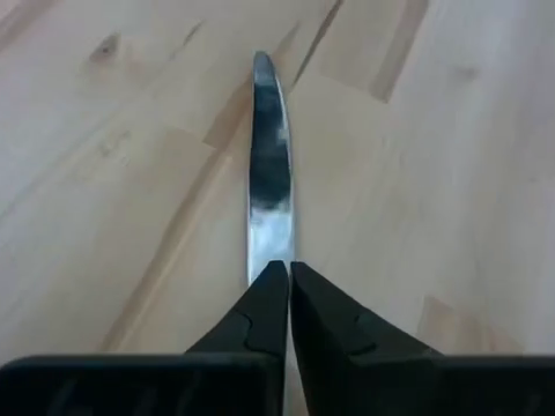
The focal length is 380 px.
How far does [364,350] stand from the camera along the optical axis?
0.196ft

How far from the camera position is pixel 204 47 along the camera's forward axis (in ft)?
0.58

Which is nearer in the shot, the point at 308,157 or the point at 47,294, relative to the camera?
the point at 47,294

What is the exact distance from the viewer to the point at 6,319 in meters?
0.12

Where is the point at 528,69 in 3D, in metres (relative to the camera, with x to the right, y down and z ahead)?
(0.137, -0.076, 0.213)

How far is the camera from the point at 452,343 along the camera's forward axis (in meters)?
0.15

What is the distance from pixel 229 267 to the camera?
0.14 meters

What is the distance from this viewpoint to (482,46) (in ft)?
0.70

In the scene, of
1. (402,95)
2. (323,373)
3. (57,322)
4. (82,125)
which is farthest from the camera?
(402,95)

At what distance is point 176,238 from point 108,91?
7.3 centimetres

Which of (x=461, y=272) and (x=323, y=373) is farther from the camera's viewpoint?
(x=461, y=272)

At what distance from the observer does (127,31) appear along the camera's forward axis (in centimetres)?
17.2

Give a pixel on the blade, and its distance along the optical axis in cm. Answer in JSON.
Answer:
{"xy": [269, 173], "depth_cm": 15.6}

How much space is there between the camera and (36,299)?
0.12m

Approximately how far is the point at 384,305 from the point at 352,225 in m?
0.03

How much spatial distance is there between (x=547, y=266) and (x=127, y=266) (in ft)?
0.57

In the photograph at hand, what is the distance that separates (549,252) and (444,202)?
5.1cm

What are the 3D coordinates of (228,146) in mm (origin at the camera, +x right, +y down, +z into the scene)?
(-21, -26, 160)
